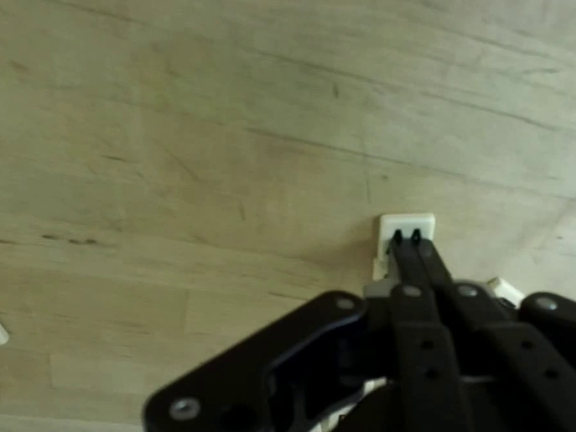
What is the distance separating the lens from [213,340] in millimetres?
200

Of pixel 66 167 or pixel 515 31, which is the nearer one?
pixel 515 31

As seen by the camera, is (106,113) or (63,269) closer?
(106,113)

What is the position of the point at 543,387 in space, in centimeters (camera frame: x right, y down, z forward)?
(4.5, 3.0, 8.1)

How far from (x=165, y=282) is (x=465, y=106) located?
0.398ft

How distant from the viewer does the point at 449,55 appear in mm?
133

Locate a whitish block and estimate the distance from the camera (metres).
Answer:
(406, 220), 0.163 metres

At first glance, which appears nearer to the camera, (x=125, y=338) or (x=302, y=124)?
(x=302, y=124)

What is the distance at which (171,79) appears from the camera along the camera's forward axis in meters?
0.137

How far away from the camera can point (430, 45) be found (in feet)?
0.430

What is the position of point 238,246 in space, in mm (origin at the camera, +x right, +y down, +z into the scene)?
(-17, 11, 171)

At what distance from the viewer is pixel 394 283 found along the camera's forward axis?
0.454ft

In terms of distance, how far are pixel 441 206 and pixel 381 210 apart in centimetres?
2.1

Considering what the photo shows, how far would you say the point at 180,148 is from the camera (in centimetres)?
14.9

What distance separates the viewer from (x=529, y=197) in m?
0.160

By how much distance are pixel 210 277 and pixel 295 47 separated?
0.295ft

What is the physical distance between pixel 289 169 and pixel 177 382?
0.079 metres

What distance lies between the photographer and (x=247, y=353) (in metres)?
0.101
